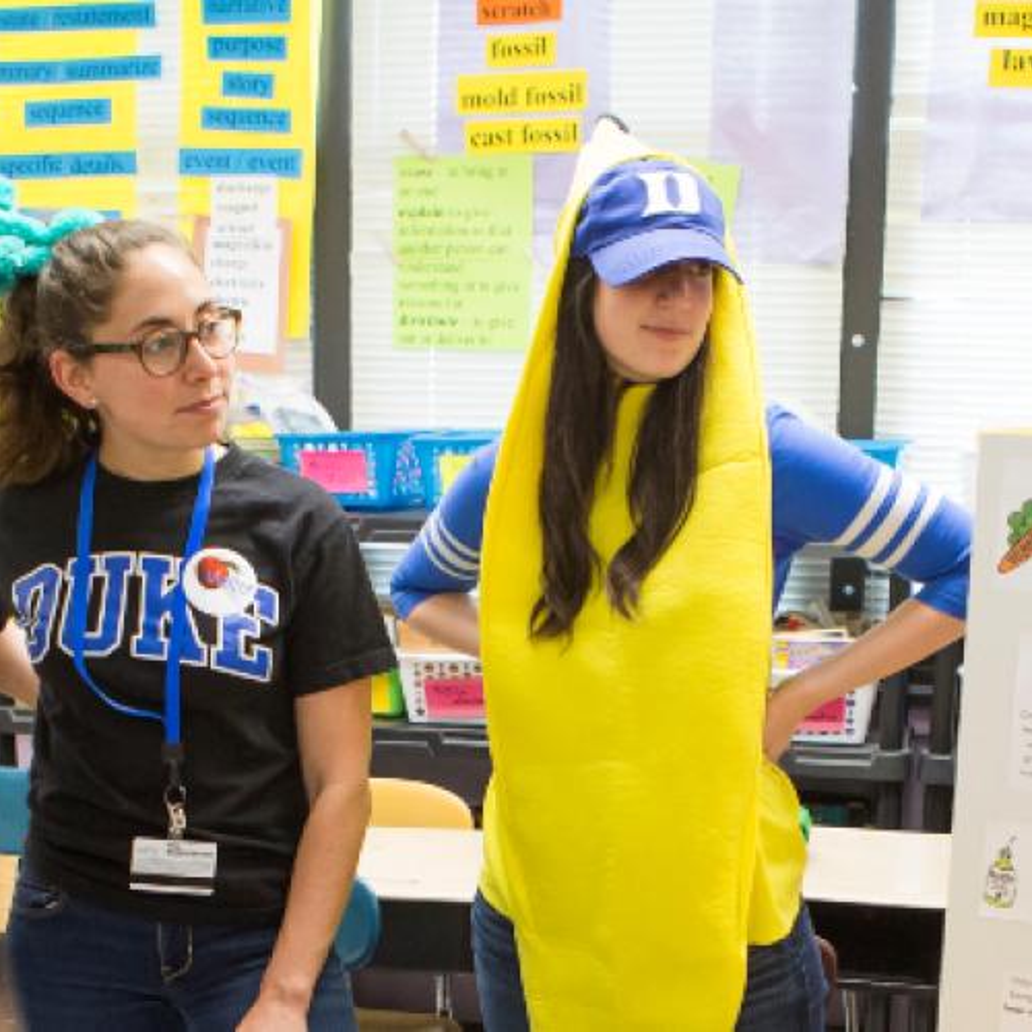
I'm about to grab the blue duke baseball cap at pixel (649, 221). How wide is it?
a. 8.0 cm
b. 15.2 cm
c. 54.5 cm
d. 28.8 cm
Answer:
b
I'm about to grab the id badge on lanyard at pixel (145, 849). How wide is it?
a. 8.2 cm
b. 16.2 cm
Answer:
a
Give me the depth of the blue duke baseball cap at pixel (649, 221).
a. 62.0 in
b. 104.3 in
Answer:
a
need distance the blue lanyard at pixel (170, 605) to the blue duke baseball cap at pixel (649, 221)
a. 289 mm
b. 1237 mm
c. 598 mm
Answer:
c
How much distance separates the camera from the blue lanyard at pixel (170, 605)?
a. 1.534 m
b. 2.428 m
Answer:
a
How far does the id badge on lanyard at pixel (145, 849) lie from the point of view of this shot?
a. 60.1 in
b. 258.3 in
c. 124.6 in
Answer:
a
